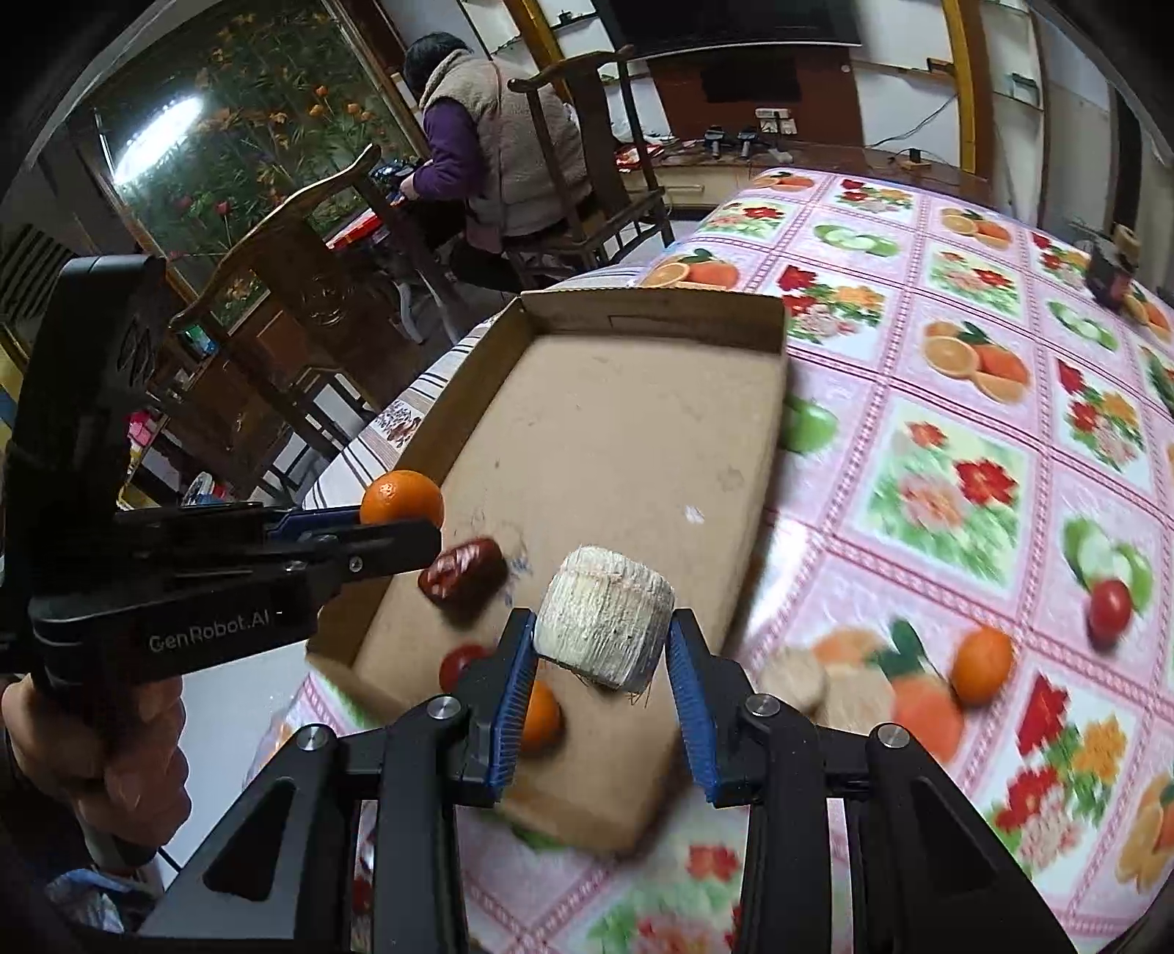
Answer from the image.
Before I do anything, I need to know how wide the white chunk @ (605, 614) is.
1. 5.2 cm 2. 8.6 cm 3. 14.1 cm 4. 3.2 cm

4.

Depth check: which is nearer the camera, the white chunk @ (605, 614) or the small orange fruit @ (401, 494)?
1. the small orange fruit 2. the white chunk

2.

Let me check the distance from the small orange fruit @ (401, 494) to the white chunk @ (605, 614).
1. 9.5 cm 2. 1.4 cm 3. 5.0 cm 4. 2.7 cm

1.

